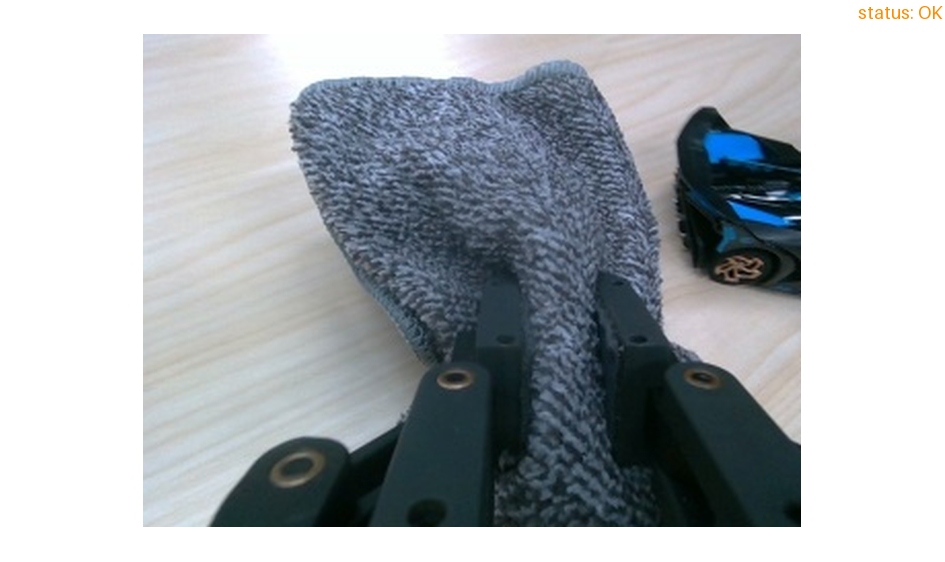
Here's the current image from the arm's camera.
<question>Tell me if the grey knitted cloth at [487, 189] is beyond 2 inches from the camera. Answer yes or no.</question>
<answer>Yes</answer>
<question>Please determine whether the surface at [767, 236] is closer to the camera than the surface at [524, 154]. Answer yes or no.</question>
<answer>No</answer>
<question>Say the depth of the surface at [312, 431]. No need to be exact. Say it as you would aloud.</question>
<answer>Five inches</answer>
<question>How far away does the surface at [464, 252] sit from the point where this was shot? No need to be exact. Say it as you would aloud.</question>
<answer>Four inches</answer>
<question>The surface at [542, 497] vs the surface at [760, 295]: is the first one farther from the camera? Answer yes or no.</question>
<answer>No</answer>
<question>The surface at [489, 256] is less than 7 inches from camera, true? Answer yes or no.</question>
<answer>Yes</answer>
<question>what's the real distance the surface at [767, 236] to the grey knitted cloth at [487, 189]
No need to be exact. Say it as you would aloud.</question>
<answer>Four inches</answer>
